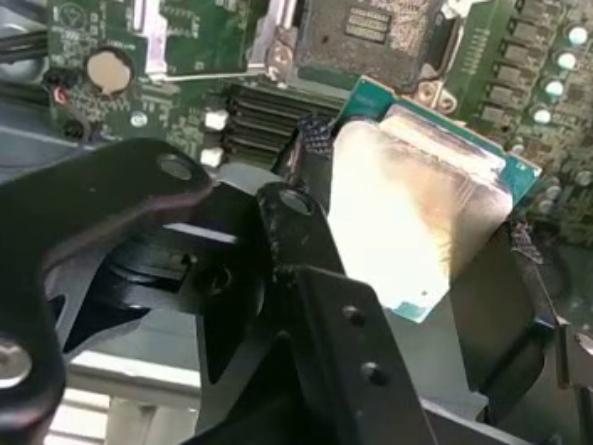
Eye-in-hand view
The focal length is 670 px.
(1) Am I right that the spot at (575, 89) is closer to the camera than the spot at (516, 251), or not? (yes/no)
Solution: no
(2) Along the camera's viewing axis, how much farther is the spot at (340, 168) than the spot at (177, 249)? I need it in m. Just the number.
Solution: 0.036
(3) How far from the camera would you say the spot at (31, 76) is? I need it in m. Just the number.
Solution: 0.355
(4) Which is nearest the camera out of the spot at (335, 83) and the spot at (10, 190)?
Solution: spot at (10, 190)
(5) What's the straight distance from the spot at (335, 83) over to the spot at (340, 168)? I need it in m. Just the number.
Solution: 0.187
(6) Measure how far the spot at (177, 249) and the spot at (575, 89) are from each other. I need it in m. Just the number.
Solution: 0.262
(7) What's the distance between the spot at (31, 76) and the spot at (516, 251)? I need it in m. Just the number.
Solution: 0.294
